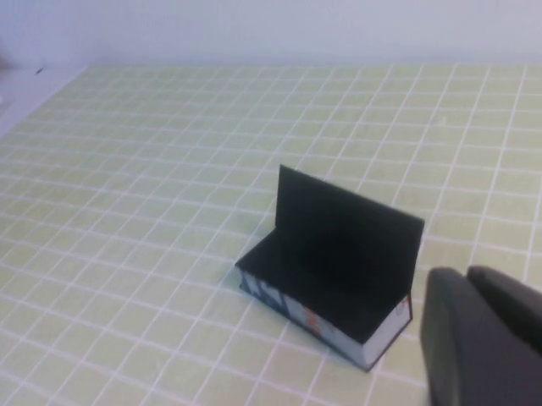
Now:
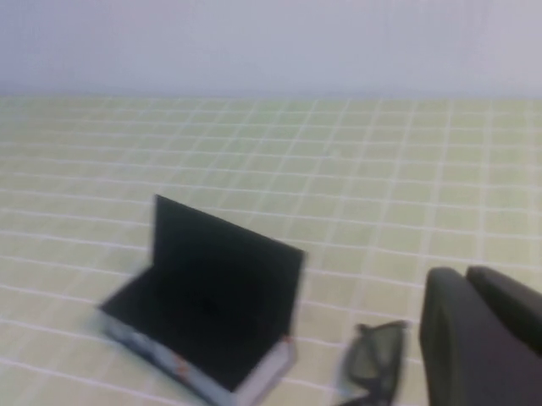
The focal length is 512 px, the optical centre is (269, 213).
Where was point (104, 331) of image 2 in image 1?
[240, 286]
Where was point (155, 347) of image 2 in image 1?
[285, 300]
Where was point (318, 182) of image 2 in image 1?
[425, 150]
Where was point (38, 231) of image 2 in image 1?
[171, 196]
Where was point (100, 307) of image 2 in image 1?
[235, 264]
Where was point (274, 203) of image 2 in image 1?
[383, 171]
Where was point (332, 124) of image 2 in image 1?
[438, 90]
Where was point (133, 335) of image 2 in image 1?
[265, 289]
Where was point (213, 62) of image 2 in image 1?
[319, 30]
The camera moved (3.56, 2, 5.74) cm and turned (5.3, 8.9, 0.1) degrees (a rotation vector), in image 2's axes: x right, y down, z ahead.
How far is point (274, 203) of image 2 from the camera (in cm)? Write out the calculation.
In image 1: (383, 171)
Lens distortion: small
Without the rotation = (383, 171) rotated by (-5.3, -8.9, -0.1) degrees = (301, 219)
Shift in x = 301 - 274 = 27 px
Pixels from centre = 301 - 269 = 32 px
Depth = (focal length × move right - pixels from centre × move ahead) / shift = (512 × 3.56 - 32 × 5.74) / 27 = (1822.72 - 183.68) / 27 = 1639.04 / 27 = 60.7 cm
